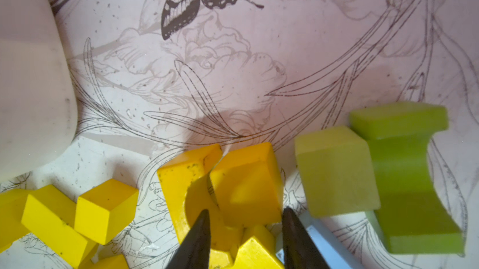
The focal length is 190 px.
Is the arm lined up on the yellow building blocks @ x=246, y=177, give or take 1 cm? no
